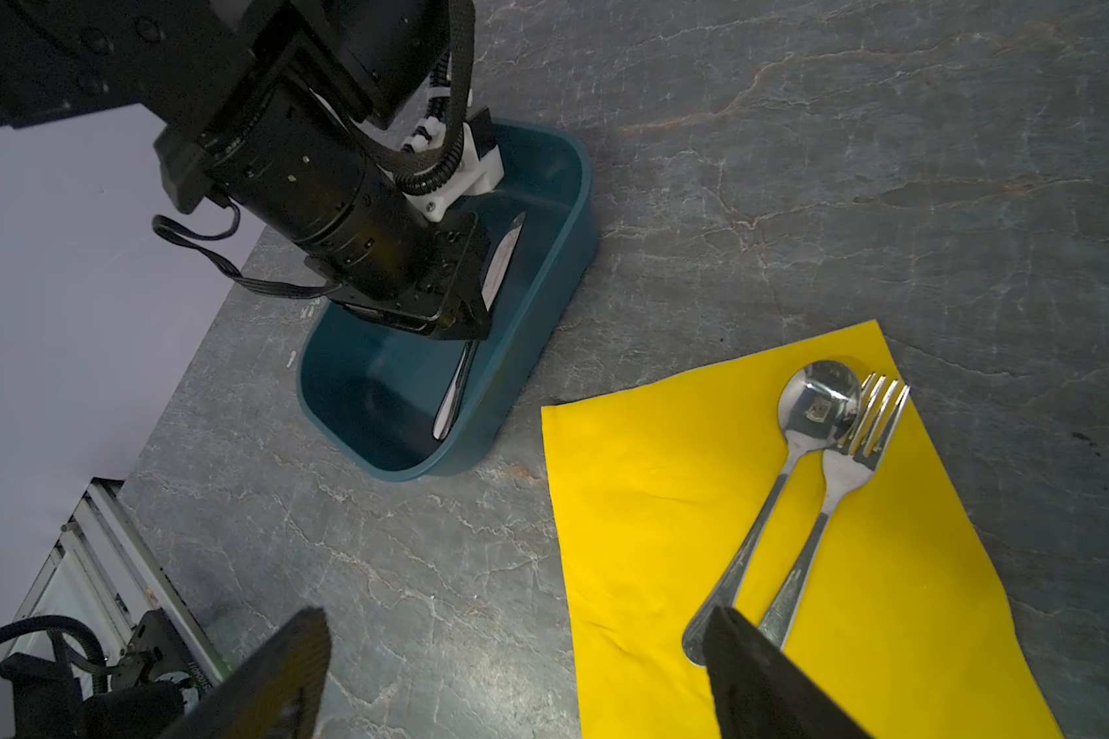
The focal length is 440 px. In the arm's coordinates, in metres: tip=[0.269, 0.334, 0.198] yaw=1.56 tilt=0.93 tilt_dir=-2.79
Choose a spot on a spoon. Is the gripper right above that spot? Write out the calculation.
Spoon: at (816, 403)
Spot straight below the gripper: (649, 590)
Offset right in the picture ≈ 0.096 m
Offset up in the picture ≈ 0.084 m
Picture right, in the arm's axes = (cos(yaw), sin(yaw)) = (cos(1.56), sin(1.56)) = (0.011, 1.000)
Picture up, in the arm's axes = (-sin(yaw), cos(yaw)) = (-1.000, 0.011)
Move = offset right × picture right + offset up × picture up = 0.096 × (0.011, 1.000) + 0.084 × (-1.000, 0.011) = (-0.083, 0.097) m
New position = tip + move = (0.269, 0.334) + (-0.083, 0.097) = (0.186, 0.431) m
Length of the move = √((-0.083)² + 0.097²) = 0.128 m
Lined up (within 0.02 m)? 0.128 ≥ 0.02, so no
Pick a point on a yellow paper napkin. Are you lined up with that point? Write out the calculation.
Yellow paper napkin: at (663, 511)
Spot straight below the gripper: (649, 590)
Offset right in the picture ≈ 0.013 m
Offset up in the picture ≈ 0.039 m
Picture right, in the arm's axes = (cos(yaw), sin(yaw)) = (cos(1.56), sin(1.56)) = (0.011, 1.000)
Picture up, in the arm's axes = (-sin(yaw), cos(yaw)) = (-1.000, 0.011)
Move = offset right × picture right + offset up × picture up = 0.013 × (0.011, 1.000) + 0.039 × (-1.000, 0.011) = (-0.039, 0.013) m
New position = tip + move = (0.269, 0.334) + (-0.039, 0.013) = (0.230, 0.347) m
Length of the move = √((-0.039)² + 0.013²) = 0.041 m
Lined up (within 0.02 m)? 0.041 ≥ 0.02, so no
